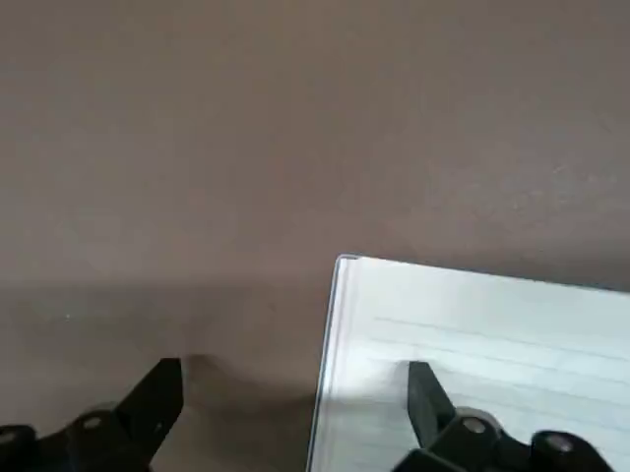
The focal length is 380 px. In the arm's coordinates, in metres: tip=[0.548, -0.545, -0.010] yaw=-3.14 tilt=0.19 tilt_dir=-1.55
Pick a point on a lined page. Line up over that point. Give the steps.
Lined page: pixel (491, 333)
Where the gripper would land: (296, 365)
Gap right in the picture ~ 0.074 m
Gap up in the picture ~ 0.015 m
Picture right, in the arm's axes = (cos(yaw), sin(yaw)) = (cos(-3.14), sin(-3.14)) = (-1.000, -0.002)
Picture up, in the arm's axes = (-sin(yaw), cos(yaw)) = (0.002, -1.000)
Move = gap right * picture right + gap up * picture up = 0.074 * (-1.000, -0.002) + 0.015 * (0.002, -1.000) = (-0.074, -0.015) m
Goal = tip + move = (0.548, -0.545) + (-0.074, -0.015) = (0.474, -0.560) m
Length of the move = sqrt((-0.074)**2 + (-0.015)**2) = 0.076 m
Lined up before moving (within 0.02 m)? 0.076 >= 0.02, so no
